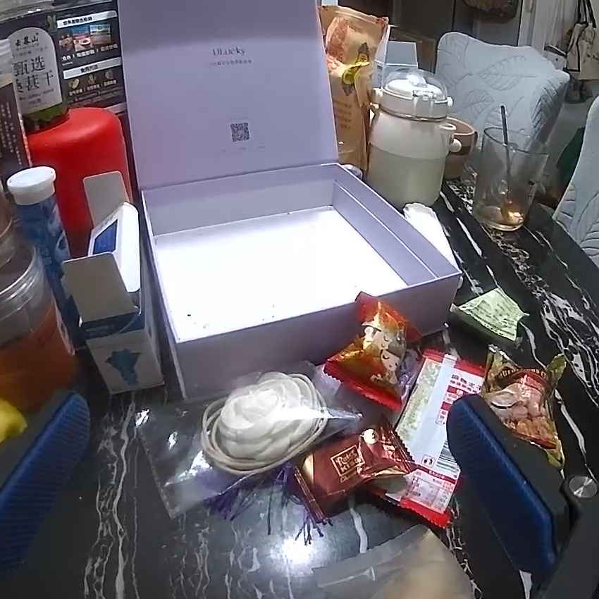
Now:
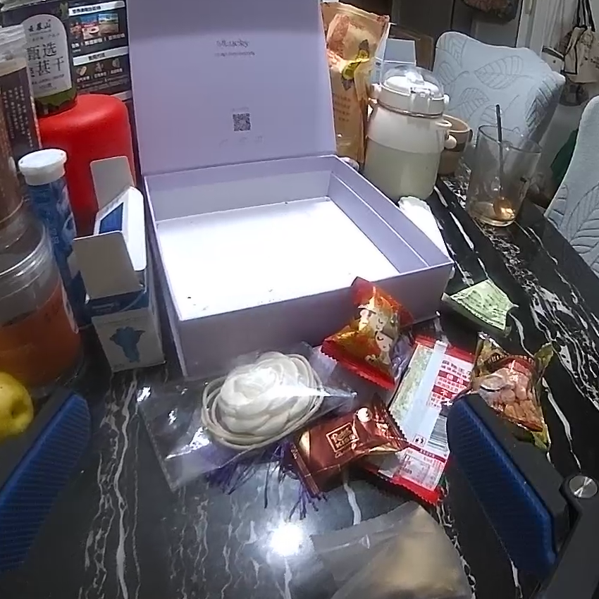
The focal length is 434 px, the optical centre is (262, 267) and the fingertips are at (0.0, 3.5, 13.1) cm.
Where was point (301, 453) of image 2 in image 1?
[305, 477]
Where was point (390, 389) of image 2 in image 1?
[397, 408]
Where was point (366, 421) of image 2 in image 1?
[373, 443]
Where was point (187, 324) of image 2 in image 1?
[186, 345]
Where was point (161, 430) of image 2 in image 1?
[160, 454]
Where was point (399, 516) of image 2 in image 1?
[408, 541]
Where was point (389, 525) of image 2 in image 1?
[397, 552]
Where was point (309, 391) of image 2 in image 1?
[313, 413]
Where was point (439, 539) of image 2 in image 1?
[449, 566]
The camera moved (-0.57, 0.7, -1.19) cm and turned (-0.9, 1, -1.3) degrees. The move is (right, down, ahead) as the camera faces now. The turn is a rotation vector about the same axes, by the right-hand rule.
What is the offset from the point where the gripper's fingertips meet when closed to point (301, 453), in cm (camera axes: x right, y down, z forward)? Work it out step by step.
Same point in image 1: (305, 477)
Lens distortion: too large to triangulate
Depth by eye ≈ 24.7 cm
Right of the camera ≈ 2.4 cm
Down from the camera ≈ 11.3 cm
From the fingertips = (right, down, depth) − fingertips = (2.4, 11.3, 24.7) − (0.0, 3.5, 13.1) = (2.4, 7.8, 11.6) cm
Would the fingertips close on that exact spot? no
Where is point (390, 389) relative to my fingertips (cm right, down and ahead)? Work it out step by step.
Same point in image 1: (397, 408)
Lens distortion: too large to triangulate
Depth by eye ≈ 25.3 cm
Right of the camera ≈ 7.9 cm
Down from the camera ≈ 7.5 cm
From the fingertips = (right, down, depth) − fingertips = (7.9, 7.5, 25.3) − (0.0, 3.5, 13.1) = (7.9, 4.0, 12.2) cm
Would the fingertips close on that exact spot? no
